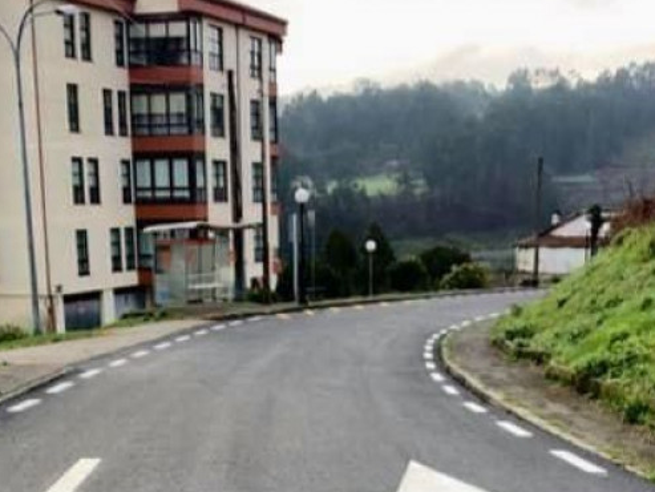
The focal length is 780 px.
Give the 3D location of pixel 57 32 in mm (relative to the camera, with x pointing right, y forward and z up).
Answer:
(-10355, 30007, 8181)

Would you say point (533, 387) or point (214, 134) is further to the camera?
point (214, 134)

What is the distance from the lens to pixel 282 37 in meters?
39.6

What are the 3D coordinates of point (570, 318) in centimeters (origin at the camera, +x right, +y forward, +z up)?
(426, 1379, -127)

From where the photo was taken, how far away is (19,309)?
2999 centimetres

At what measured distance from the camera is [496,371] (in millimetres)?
12367

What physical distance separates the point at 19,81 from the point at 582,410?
14.4 metres

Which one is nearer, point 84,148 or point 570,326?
point 570,326

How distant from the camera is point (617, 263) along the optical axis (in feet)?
48.4

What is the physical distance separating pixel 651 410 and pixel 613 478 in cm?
215

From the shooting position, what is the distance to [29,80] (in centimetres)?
2925

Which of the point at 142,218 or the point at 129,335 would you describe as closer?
the point at 129,335

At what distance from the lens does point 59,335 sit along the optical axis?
18796 millimetres

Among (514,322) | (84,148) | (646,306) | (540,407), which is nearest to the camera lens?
(540,407)

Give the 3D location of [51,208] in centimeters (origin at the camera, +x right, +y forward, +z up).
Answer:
(-1080, 3047, 148)

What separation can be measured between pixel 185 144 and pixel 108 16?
6.09 m

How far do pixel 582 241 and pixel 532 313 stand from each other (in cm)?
4467

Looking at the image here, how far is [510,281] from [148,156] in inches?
1018

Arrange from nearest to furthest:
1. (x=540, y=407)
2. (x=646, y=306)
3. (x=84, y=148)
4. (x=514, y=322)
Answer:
(x=540, y=407)
(x=646, y=306)
(x=514, y=322)
(x=84, y=148)

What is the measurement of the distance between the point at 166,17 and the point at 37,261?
11728 mm

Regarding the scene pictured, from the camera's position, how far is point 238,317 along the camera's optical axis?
23.9 m

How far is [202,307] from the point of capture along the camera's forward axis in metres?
25.7

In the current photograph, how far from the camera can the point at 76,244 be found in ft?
104
